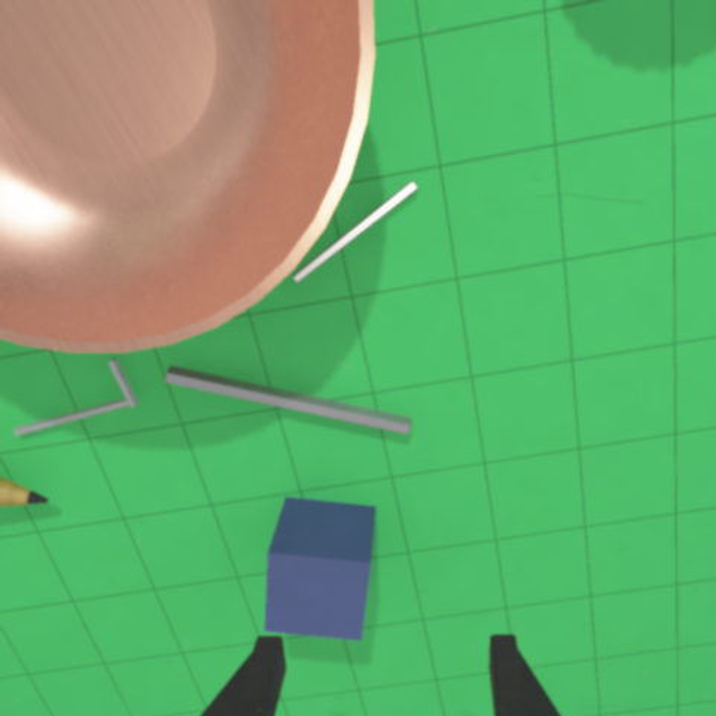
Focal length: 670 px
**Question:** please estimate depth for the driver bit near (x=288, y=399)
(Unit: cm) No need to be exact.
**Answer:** The driver bit near (x=288, y=399) sits about 22 cm away.

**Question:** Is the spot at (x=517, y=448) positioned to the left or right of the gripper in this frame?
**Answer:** I'm going with right.

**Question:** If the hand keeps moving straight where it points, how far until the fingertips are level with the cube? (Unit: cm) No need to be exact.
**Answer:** The cube: 7 cm.

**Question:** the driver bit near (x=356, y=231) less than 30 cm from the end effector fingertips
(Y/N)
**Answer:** Y

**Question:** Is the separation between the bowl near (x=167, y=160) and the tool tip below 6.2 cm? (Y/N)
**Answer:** N

